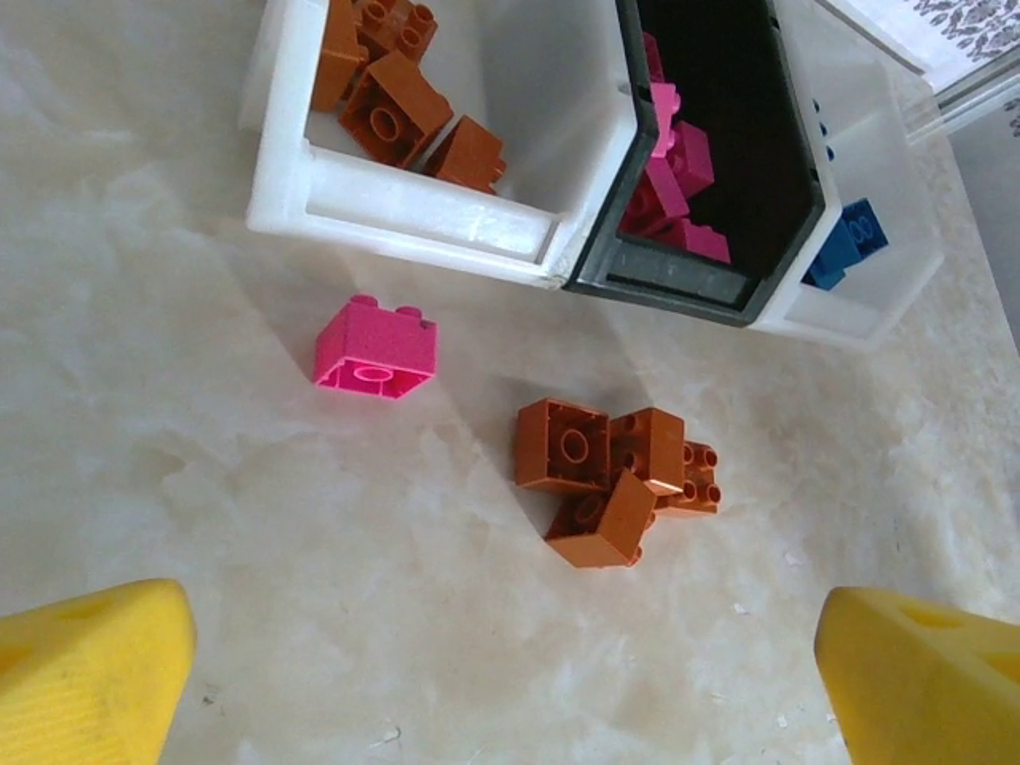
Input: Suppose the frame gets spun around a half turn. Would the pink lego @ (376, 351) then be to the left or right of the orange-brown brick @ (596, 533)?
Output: right
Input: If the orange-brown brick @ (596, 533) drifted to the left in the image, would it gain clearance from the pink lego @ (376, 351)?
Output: no
